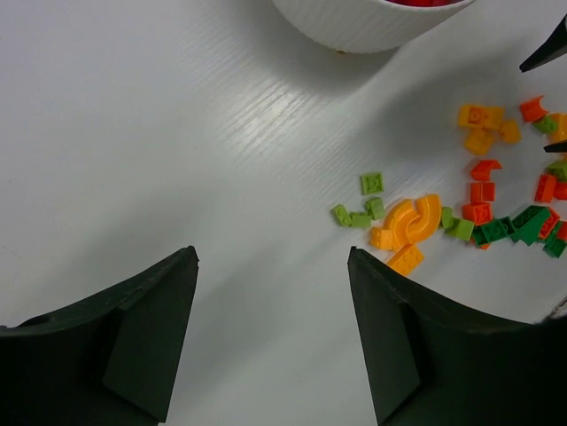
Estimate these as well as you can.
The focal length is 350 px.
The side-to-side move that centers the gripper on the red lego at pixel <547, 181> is 23.3 centimetres right.
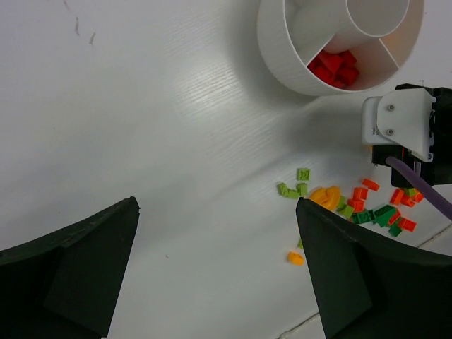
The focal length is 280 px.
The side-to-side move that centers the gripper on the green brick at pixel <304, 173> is 10.8 centimetres right.
